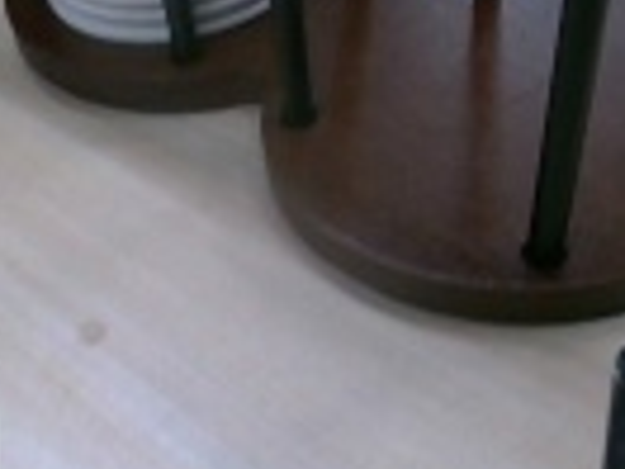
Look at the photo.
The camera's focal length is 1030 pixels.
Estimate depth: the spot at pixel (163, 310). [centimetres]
20.8
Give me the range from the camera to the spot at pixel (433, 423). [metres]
0.184
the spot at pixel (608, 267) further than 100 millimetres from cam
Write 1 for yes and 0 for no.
1
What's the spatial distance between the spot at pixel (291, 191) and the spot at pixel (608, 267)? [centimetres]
6.4
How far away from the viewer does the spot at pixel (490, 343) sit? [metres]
0.196
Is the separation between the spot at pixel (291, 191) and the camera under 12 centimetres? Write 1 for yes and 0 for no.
0
